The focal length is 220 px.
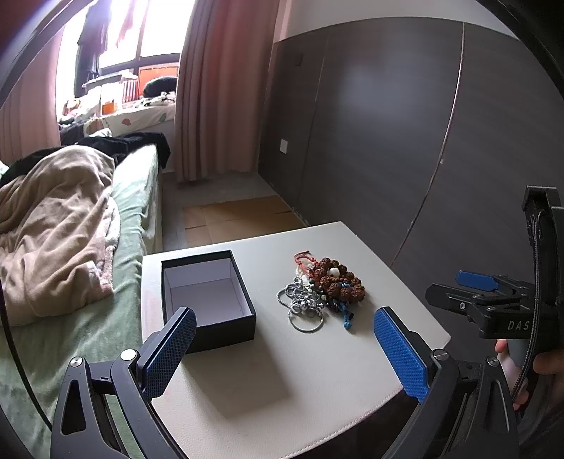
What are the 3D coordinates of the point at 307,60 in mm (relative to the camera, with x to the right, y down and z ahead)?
(139, -1059, 905)

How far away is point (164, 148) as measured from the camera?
41.59 inches

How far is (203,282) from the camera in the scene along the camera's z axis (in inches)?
12.41

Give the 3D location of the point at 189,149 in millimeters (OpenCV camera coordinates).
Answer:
(-669, -679, 1328)

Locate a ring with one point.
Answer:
(304, 303)

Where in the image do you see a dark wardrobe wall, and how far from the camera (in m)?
(405,123), 0.583 m

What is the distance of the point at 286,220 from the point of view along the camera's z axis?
51.30 inches

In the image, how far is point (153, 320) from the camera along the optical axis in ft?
0.81

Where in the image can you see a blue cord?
[347,317]

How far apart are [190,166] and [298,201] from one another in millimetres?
839

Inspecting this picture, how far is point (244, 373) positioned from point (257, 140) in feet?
5.54

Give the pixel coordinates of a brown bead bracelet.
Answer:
(340, 278)

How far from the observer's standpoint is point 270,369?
0.23 metres

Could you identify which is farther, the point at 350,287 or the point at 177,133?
the point at 177,133

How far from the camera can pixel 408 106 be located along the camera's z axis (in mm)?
544

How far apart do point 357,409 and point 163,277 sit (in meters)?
0.29

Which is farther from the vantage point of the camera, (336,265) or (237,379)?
(336,265)

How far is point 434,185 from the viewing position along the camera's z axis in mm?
550

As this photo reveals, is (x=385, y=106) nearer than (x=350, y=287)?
No

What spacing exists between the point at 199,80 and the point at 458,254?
166.5 centimetres

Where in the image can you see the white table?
(300, 370)

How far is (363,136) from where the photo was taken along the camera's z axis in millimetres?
768
